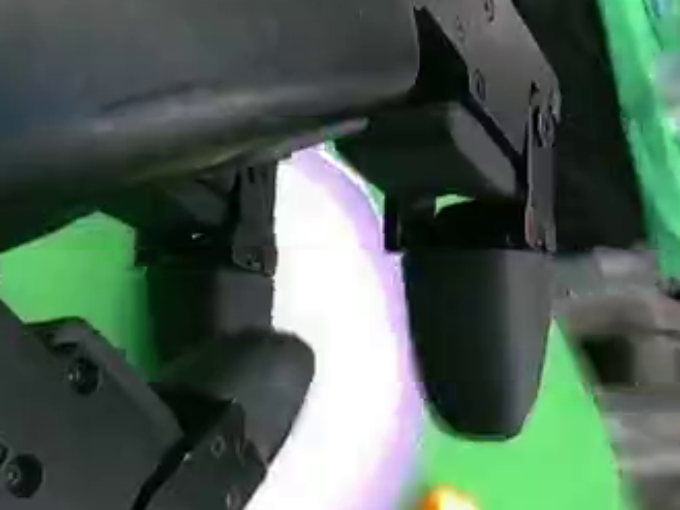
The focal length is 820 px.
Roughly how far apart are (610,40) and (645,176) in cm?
18.1

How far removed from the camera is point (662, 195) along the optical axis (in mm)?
1002

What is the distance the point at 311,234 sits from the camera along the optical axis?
0.43 metres

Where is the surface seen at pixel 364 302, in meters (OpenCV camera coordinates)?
(0.015, 0.027, 0.455)

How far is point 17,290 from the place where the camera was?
0.29 m

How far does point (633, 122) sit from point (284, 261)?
2.296 ft

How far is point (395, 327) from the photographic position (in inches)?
18.46

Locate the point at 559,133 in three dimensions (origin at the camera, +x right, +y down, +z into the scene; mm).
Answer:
(277, -154, 1018)

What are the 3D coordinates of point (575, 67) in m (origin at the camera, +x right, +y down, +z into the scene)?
(0.280, -0.224, 0.961)

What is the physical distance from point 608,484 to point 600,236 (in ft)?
1.31

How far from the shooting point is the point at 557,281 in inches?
45.69

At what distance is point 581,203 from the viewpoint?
106.1 cm

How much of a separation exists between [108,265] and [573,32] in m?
0.76

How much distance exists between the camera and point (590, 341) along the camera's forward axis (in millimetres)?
2736

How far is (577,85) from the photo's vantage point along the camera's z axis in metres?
0.97

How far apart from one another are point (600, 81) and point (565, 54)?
53 millimetres

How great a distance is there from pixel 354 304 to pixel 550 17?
2.035 feet

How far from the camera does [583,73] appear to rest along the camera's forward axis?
962 mm
